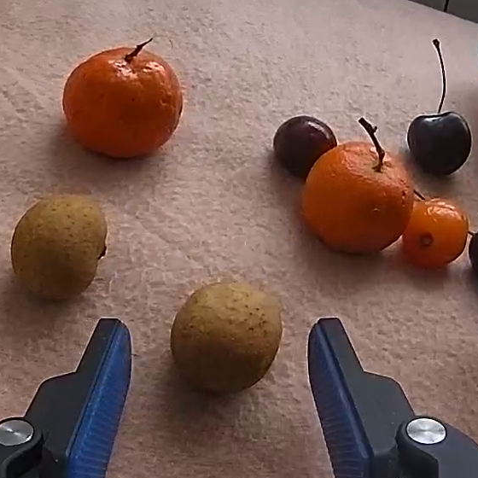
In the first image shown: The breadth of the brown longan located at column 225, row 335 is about 2.6 cm.
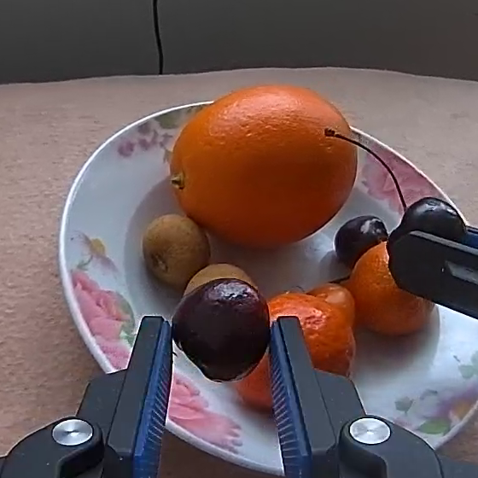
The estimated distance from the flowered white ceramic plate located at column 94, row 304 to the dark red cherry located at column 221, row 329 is 6.2 cm.
